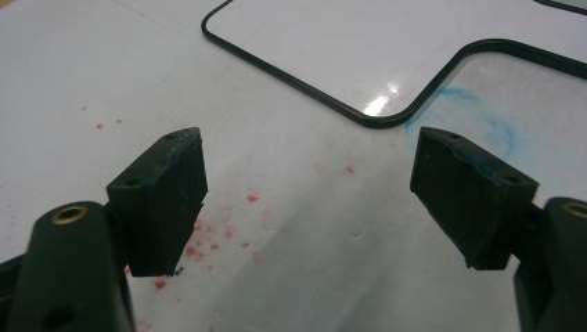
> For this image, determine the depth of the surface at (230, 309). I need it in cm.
11.4cm.
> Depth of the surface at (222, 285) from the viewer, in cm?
11.9cm.
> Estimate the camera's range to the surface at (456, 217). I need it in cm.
8.0cm.
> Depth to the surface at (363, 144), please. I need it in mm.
141mm.
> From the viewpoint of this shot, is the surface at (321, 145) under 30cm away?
Yes.
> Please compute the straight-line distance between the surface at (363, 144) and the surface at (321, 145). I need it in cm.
2.0cm.
